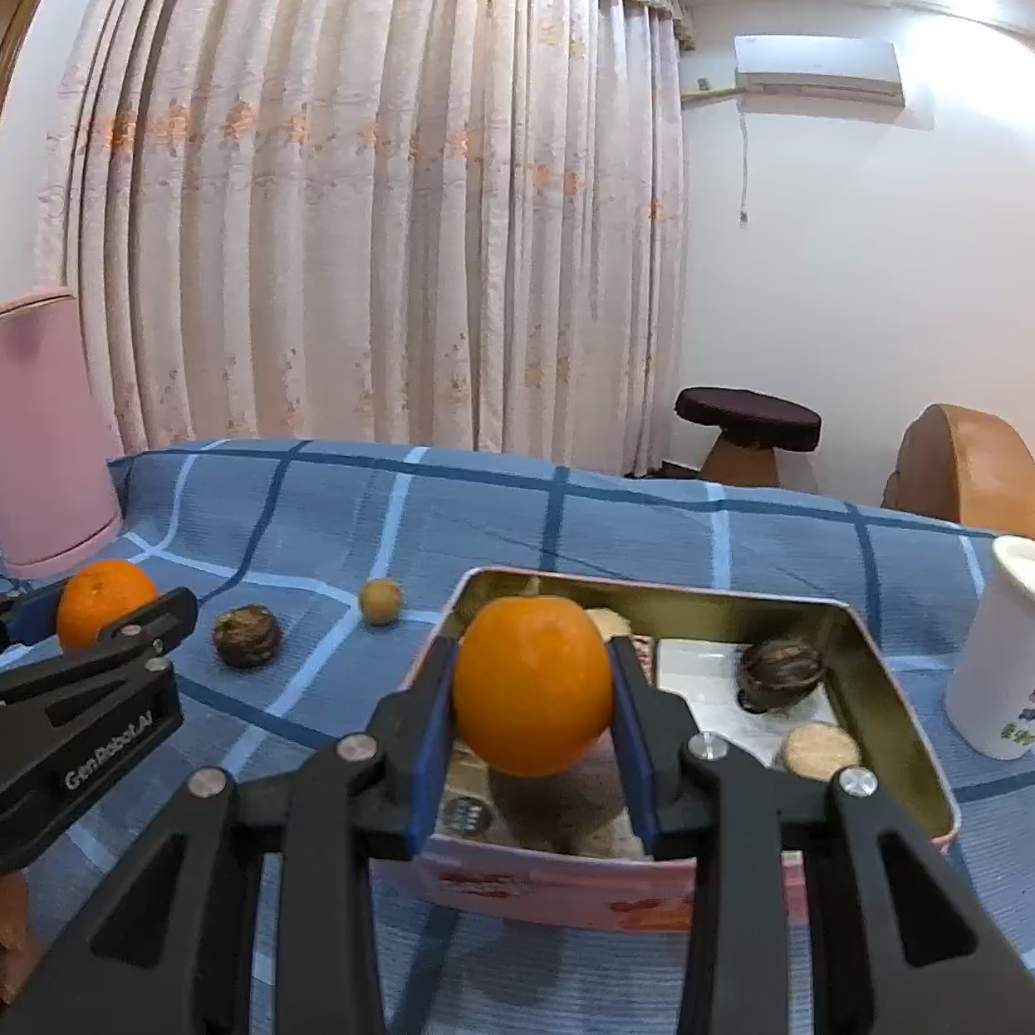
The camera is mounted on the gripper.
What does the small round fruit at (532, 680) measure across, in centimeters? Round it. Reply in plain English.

A grasp on the small round fruit at (532, 680) requires a jaw opening of about 3 centimeters.

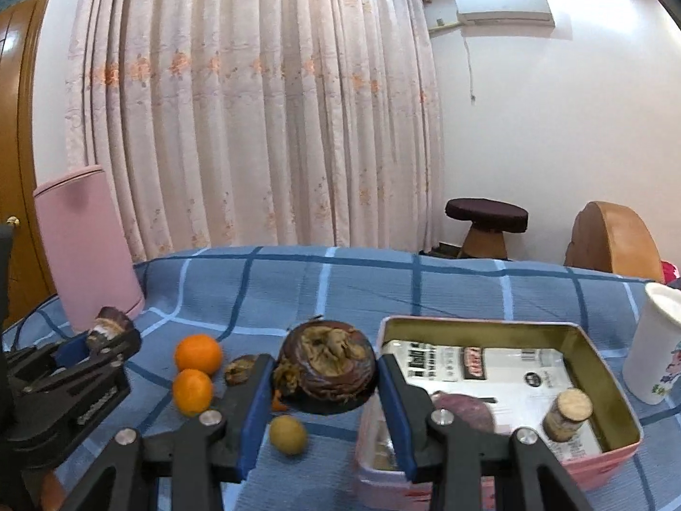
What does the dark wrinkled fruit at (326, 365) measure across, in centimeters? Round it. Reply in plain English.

A grasp on the dark wrinkled fruit at (326, 365) requires a jaw opening of about 4 centimeters.

